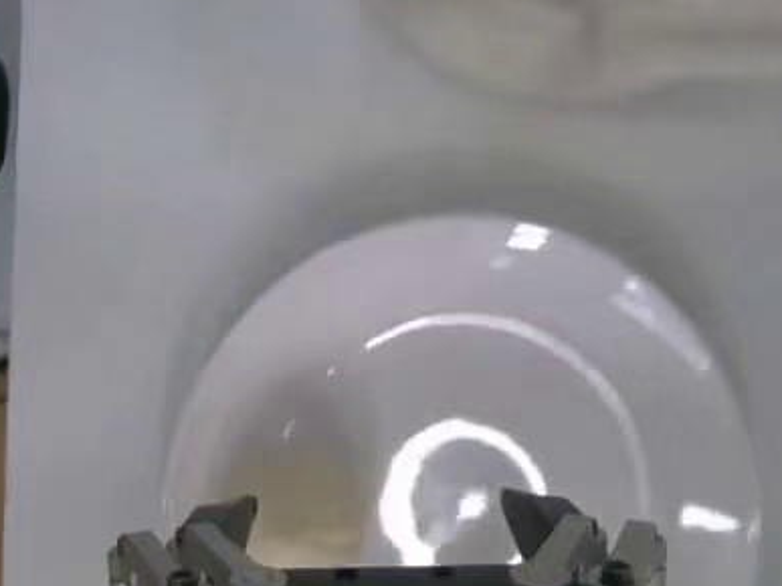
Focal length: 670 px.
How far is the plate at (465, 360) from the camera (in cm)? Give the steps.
Actual size ≈ 30.5 cm
Opposite edges: (237, 325), (759, 532)
Size in pixels = √((759 - 237)² + (532 - 325)²) = 562 px
Distance = focal length · actual size / size in pixels = 670 · 30.5 / 562 = 36.4 cm
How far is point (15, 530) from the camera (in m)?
0.356
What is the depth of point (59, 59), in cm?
36.7
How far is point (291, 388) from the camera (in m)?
0.359
